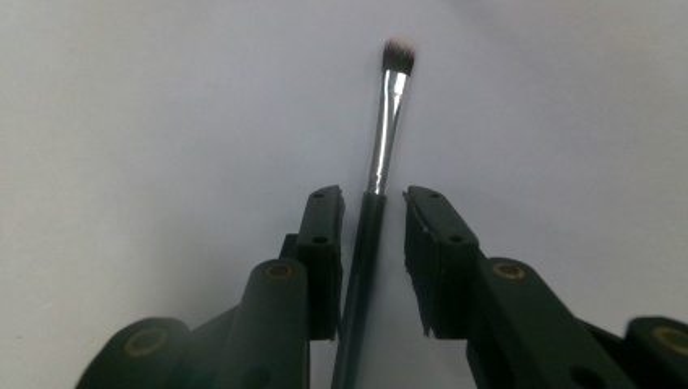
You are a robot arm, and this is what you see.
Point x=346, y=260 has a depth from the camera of 113 mm.
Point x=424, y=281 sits 80 mm from the camera.
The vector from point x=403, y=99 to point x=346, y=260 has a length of 55 mm.
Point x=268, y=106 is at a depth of 117 mm.
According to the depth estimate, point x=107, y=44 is 122 mm from the camera.
